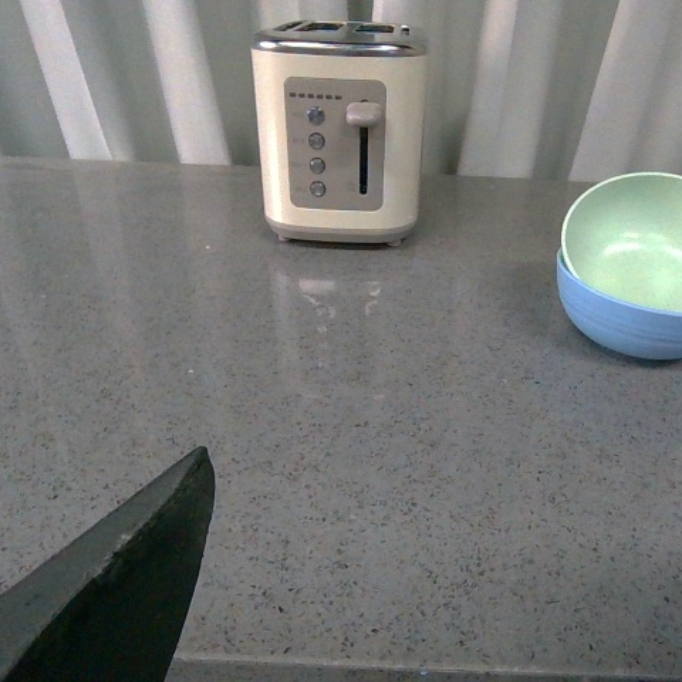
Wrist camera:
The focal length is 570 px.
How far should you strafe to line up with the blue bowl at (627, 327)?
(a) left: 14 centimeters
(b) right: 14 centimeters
(b) right: 14 centimeters
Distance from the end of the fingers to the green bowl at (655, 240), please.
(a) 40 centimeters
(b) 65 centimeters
(a) 40 centimeters
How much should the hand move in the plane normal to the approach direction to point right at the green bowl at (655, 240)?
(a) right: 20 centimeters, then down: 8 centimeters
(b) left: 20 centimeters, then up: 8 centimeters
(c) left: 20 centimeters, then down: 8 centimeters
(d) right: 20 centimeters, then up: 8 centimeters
(a) right: 20 centimeters, then down: 8 centimeters
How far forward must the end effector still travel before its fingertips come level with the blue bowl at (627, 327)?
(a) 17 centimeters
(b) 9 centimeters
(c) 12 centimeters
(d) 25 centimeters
(d) 25 centimeters
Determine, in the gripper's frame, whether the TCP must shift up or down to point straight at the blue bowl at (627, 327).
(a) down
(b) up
(a) down
